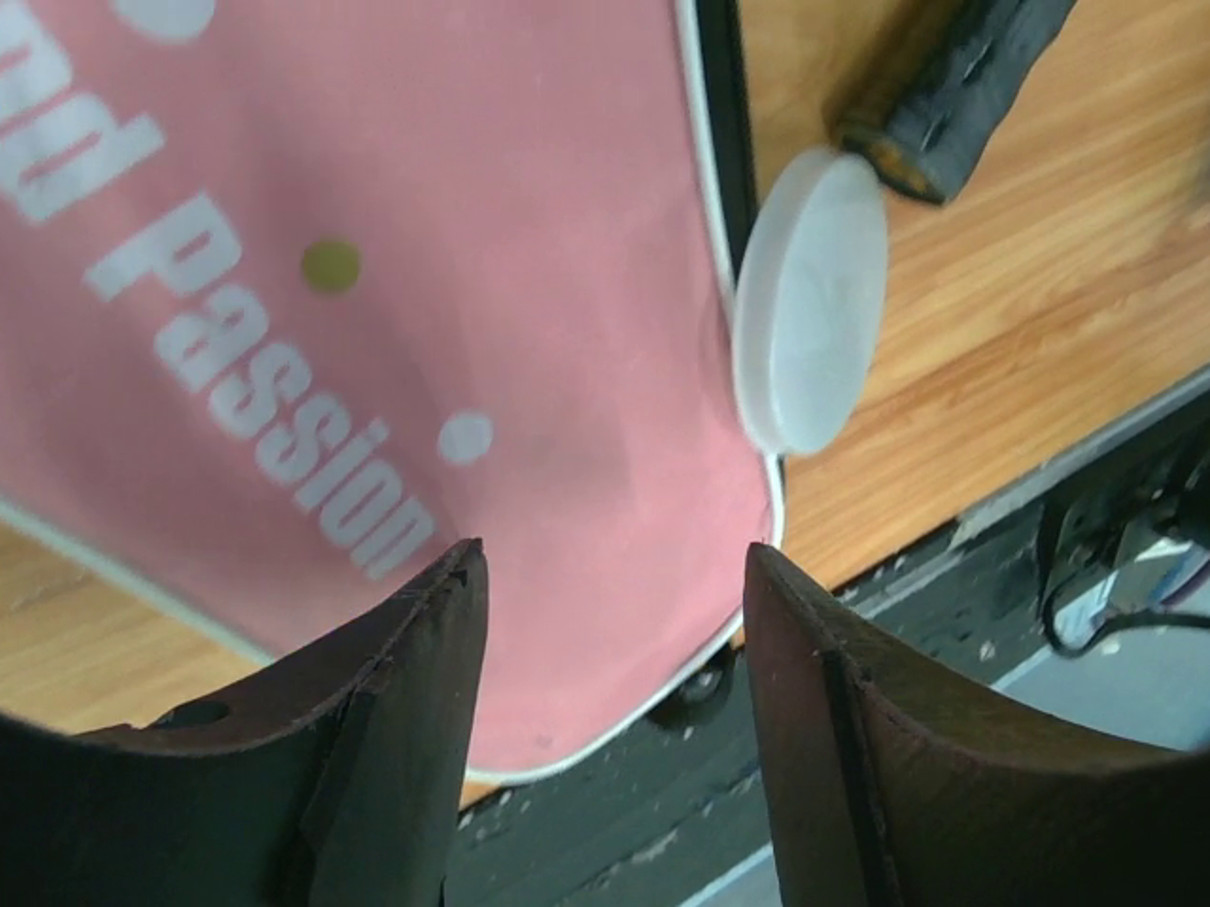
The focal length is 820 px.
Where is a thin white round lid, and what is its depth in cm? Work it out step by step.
Pixel: (810, 293)
Edge pixels: (776, 453), (841, 156)
Apparent size = sqrt((841 - 776)^2 + (453 - 156)^2) = 304 px
True size ≈ 6.3 cm
Depth = focal length * true size / apparent size = 820 * 6.3 / 304 = 17.0 cm
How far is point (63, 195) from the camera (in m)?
0.10
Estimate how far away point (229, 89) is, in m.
0.10
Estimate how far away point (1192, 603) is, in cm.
45.3
